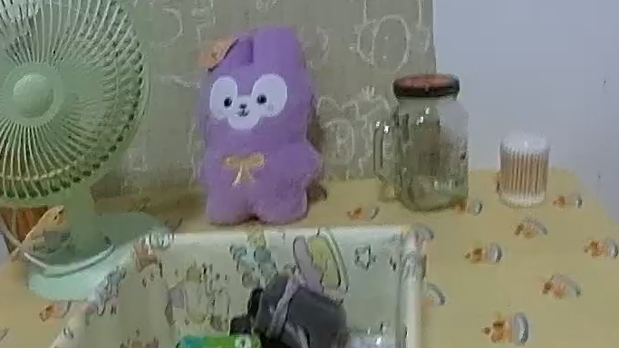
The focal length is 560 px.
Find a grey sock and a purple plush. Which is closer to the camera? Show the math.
Grey sock: at (308, 310), depth: about 33.0 cm
Purple plush: at (258, 142), depth: about 59.0 cm
Compare the depths: 33.0 < 59.0
Closer to the camera: grey sock
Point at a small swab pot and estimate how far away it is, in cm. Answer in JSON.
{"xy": [523, 169], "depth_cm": 60.6}
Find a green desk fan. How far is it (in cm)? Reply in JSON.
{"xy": [32, 124], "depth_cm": 38.5}
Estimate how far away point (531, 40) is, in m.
0.659
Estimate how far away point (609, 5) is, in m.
0.640
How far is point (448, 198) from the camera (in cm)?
62.2
